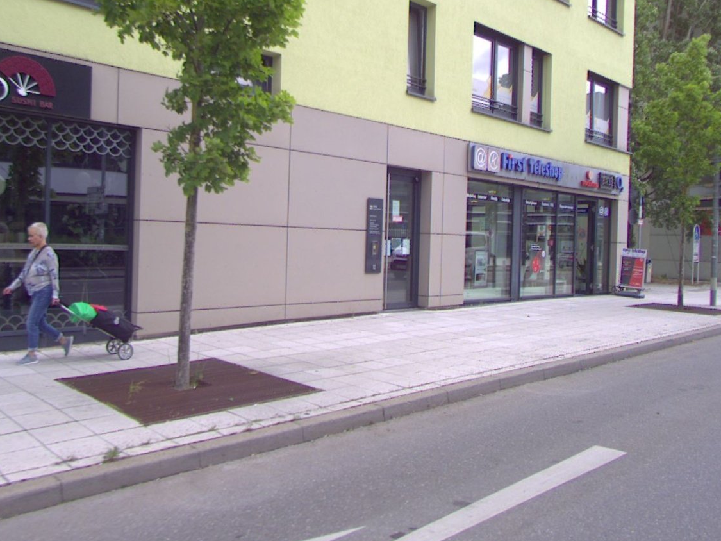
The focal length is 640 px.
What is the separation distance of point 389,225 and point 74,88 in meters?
6.58

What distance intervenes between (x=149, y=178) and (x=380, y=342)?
3969mm

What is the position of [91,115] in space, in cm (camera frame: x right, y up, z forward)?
(-351, 195, 791)

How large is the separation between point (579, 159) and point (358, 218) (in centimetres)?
869

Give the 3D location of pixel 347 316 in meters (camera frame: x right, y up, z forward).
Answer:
(-0.26, -0.79, 11.56)

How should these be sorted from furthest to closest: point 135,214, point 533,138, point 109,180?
point 533,138, point 109,180, point 135,214

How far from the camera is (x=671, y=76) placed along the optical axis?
16863mm

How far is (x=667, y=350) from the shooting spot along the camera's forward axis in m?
10.6

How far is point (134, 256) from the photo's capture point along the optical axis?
862cm

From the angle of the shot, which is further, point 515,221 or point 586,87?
point 586,87

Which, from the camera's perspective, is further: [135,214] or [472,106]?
[472,106]

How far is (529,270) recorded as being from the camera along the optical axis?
17694mm

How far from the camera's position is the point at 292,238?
10560 millimetres

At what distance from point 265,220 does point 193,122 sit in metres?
3.96

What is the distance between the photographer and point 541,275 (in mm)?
18086

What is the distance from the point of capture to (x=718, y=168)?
54.3ft

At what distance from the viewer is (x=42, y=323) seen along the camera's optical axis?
713 centimetres

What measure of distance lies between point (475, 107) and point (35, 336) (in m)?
10.4

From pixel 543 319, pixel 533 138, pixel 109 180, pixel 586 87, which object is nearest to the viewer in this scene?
pixel 109 180

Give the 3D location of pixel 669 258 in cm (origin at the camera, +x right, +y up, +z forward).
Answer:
(1534, 65, 3422)

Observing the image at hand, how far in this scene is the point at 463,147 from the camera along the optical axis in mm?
13948

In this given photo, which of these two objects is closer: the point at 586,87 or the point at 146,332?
the point at 146,332

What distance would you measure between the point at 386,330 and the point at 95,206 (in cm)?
493
